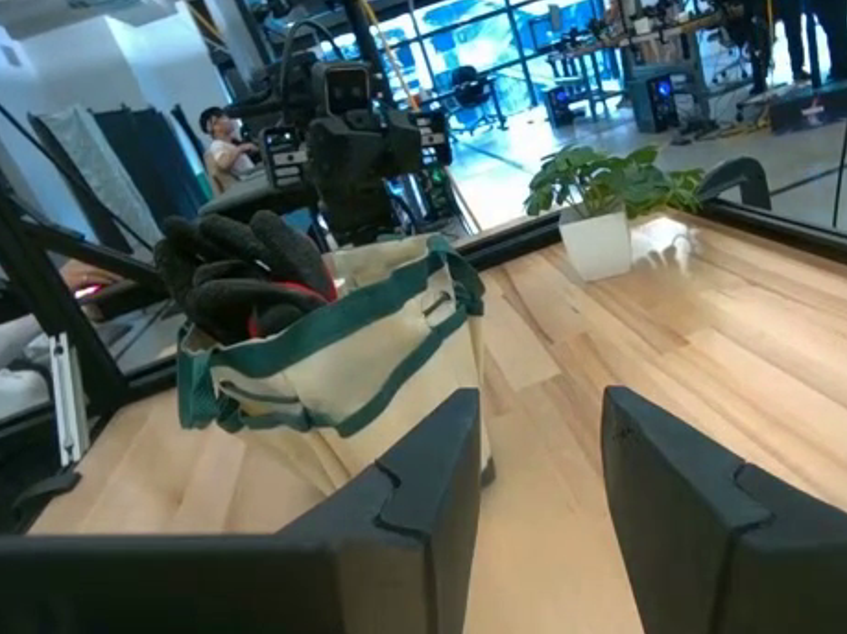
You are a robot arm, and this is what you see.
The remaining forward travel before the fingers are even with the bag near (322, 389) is 17.9 cm.
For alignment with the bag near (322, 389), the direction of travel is left.
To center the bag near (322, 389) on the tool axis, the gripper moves 9.7 cm to the left and 9.2 cm down.
